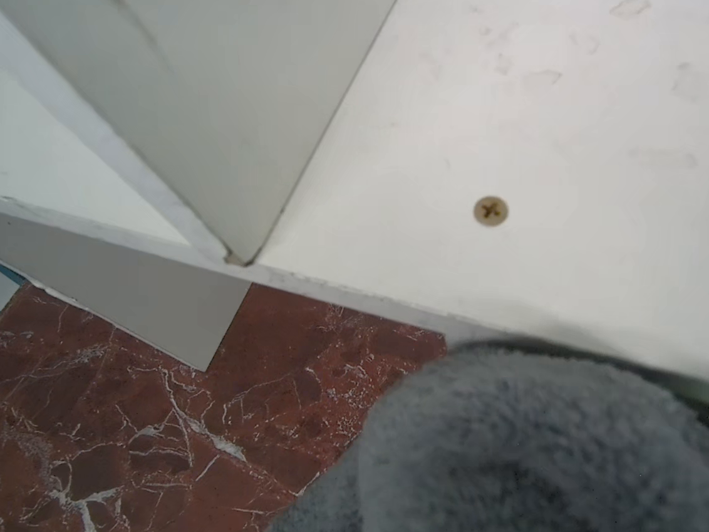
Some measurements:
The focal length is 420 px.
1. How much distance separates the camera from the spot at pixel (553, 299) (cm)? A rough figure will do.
8 cm
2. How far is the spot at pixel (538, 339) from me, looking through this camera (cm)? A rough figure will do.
8 cm
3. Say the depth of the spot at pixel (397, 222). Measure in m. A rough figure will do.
0.10 m
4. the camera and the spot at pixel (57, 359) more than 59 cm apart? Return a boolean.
False
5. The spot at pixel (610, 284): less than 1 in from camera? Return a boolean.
False
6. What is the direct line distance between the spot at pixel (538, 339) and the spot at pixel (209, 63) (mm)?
81 mm
